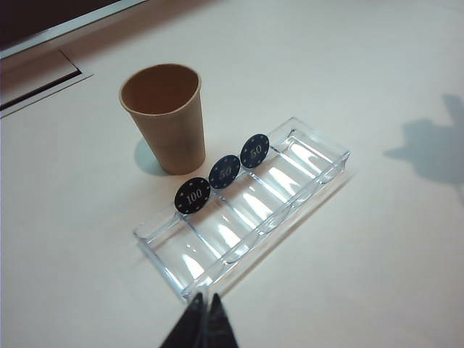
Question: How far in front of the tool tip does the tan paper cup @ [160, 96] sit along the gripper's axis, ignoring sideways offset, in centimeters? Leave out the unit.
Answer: 26.0

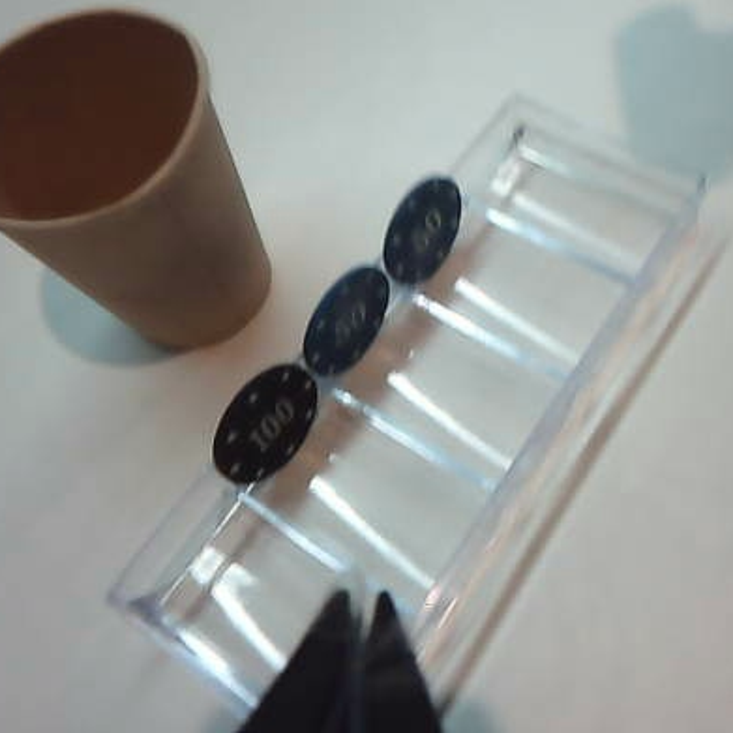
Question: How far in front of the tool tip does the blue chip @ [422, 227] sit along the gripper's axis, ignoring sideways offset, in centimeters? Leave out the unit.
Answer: 18.4

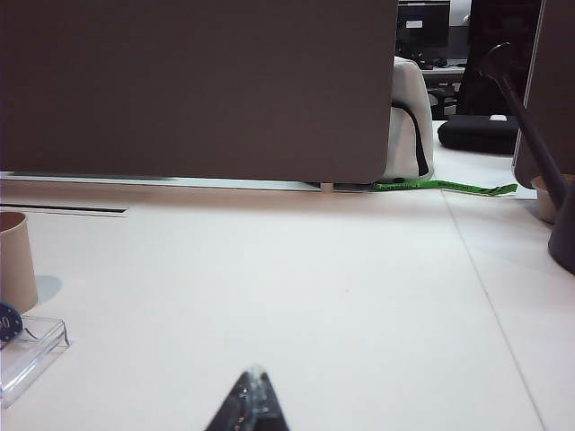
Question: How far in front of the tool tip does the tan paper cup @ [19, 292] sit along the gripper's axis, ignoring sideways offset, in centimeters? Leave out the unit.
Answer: 24.9

